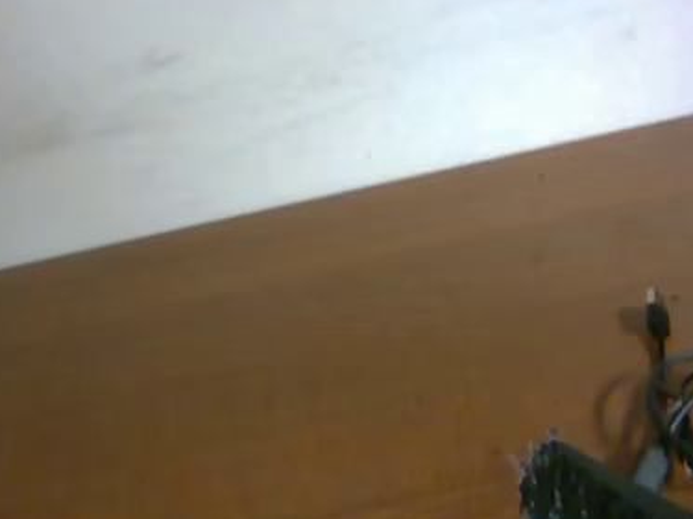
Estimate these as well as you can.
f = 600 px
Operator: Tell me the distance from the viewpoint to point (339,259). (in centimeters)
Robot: About 51.9 centimeters.
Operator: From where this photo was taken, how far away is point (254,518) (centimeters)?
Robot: Depth: 30.1 centimeters.
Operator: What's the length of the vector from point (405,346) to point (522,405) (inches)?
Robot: I get 3.3 inches.
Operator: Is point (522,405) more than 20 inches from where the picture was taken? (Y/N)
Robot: N
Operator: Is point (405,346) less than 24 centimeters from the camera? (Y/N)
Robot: N
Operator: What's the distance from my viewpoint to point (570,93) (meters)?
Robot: That's 0.647 meters.
